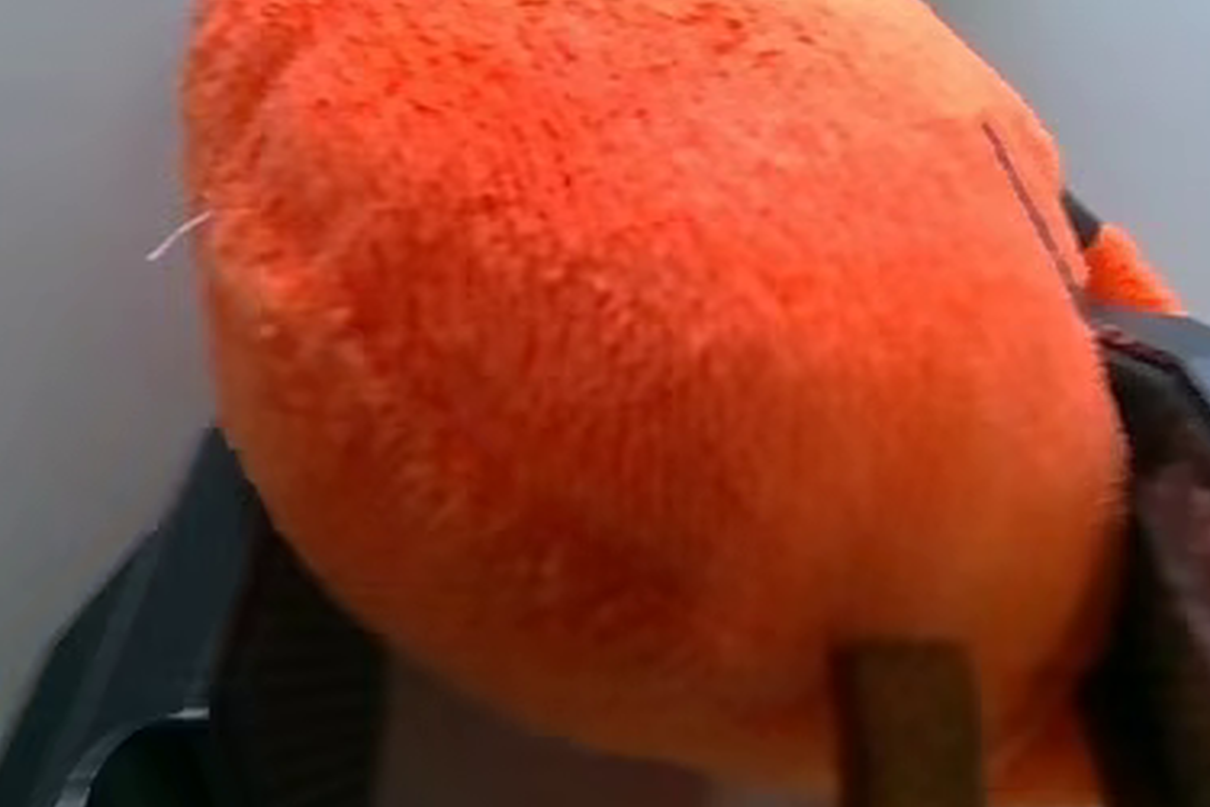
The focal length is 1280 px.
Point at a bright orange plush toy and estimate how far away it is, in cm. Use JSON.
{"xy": [651, 310], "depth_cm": 6.4}
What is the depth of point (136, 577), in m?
0.071
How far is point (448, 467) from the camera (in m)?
0.065
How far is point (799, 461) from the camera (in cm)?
6.3
